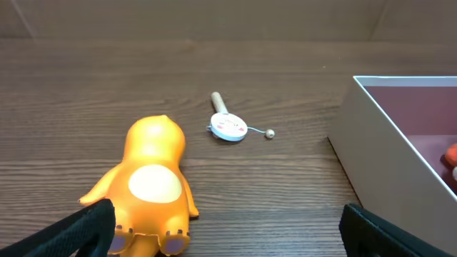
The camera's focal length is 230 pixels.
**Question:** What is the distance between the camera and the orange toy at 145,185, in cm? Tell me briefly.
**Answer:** It's about 16.6 cm away.

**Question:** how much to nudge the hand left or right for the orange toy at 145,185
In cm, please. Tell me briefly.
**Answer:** 6.0 cm to the left, roughly.

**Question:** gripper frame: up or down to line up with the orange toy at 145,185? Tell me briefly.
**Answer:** Shift down.

